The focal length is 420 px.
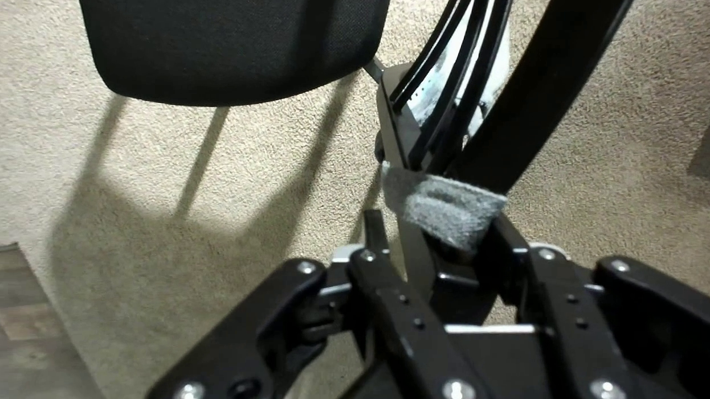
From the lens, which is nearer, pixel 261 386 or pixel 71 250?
pixel 261 386

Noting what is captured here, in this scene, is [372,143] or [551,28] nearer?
[551,28]

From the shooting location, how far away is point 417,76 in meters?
0.357

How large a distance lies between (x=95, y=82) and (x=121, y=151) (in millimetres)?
194

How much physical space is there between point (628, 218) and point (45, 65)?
157.8 cm

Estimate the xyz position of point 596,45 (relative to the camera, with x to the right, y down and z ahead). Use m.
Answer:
(0.078, -0.050, 0.135)

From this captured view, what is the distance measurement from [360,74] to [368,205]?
34.1cm

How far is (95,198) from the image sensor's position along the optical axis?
4.213ft

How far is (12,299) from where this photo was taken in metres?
1.541

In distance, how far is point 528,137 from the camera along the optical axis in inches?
5.89

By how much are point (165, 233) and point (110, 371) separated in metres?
0.709

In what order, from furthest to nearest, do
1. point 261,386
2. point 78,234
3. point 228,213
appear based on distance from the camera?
point 78,234
point 228,213
point 261,386

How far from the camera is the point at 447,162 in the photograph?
214 millimetres

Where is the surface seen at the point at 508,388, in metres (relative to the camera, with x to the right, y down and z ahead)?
(0.029, 0.036, 0.079)

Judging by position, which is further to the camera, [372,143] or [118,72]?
[372,143]

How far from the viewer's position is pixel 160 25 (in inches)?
21.82

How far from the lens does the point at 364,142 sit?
3.506 ft

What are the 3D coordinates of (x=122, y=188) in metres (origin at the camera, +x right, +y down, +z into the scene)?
(-0.690, -0.034, 1.250)

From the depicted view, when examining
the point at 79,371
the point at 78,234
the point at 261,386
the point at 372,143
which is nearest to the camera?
the point at 261,386

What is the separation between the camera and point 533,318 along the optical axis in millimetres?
105

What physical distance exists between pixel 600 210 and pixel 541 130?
1033mm

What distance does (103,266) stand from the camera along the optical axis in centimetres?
138.1

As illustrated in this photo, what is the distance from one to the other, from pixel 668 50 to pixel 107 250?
63.07 inches
